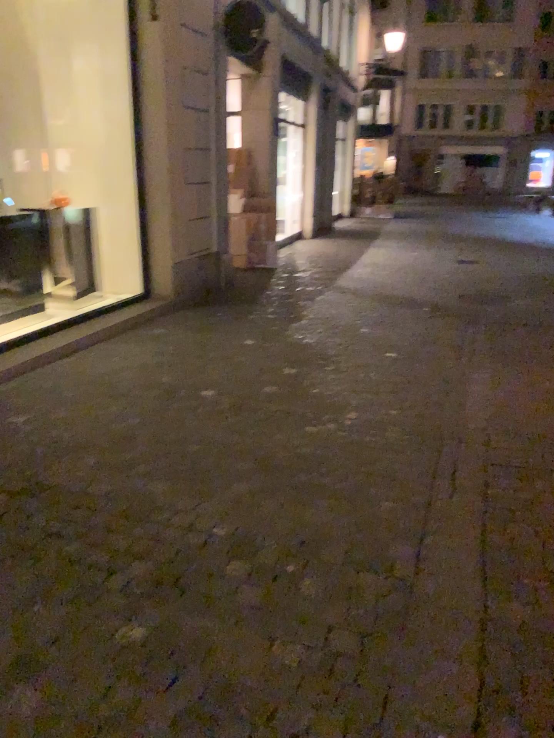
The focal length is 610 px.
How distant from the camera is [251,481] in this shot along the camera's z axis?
9.45 feet

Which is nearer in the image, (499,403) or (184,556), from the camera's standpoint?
(184,556)

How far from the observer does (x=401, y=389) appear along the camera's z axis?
415 cm

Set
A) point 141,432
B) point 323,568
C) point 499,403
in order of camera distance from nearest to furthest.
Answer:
point 323,568 < point 141,432 < point 499,403

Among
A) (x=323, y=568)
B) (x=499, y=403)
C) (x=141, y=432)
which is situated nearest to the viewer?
(x=323, y=568)

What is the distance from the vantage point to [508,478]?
2984mm

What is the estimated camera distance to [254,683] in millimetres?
1748

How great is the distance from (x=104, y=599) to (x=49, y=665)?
0.98 feet

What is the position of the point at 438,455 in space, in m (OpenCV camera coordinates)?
(0.86, 0.50, 3.22)

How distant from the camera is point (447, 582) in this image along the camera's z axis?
2.21 metres

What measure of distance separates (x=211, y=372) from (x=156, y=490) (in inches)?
65.4

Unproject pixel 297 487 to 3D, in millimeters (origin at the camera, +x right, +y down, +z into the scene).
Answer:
(99, 588, 2846)

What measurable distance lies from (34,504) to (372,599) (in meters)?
1.45

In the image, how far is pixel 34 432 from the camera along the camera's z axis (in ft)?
10.7

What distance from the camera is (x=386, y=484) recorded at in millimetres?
2904

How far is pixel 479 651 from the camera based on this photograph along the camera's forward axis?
1.89m

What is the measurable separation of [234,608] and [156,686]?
1.27 ft

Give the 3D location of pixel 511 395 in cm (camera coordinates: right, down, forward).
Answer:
(160, 23, 416)

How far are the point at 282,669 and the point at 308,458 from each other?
1399mm

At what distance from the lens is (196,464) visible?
302 cm

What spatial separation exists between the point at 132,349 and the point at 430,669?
3493 millimetres

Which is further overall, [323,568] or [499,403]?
[499,403]
